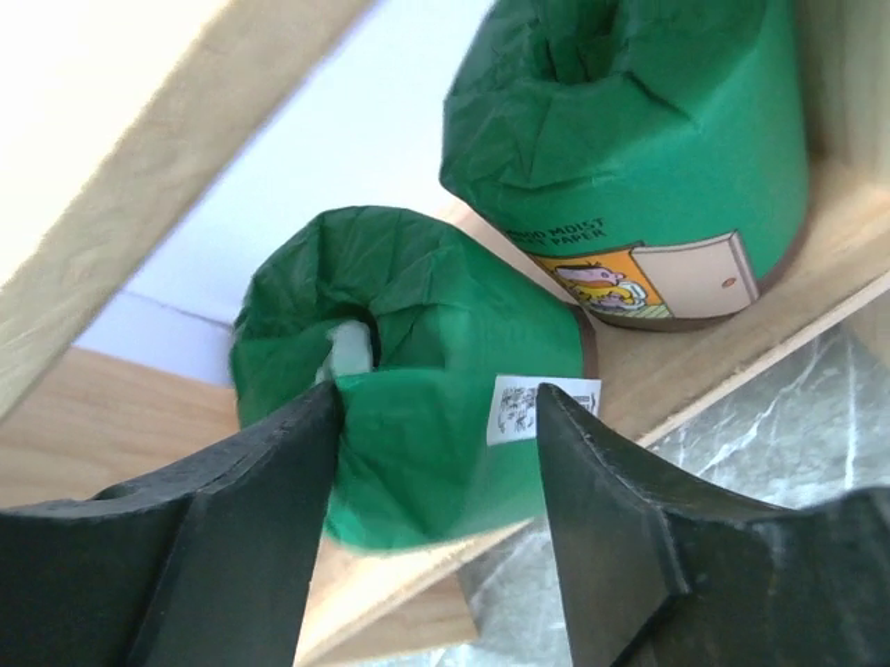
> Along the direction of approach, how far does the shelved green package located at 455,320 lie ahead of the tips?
About 1.8 centimetres.
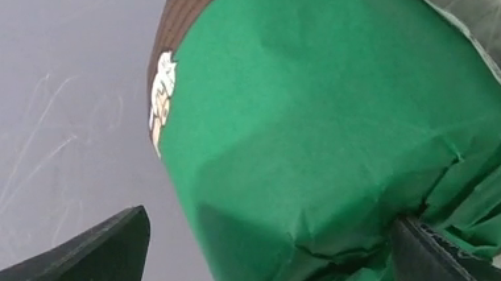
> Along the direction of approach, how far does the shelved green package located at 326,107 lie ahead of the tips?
About 1.6 centimetres.
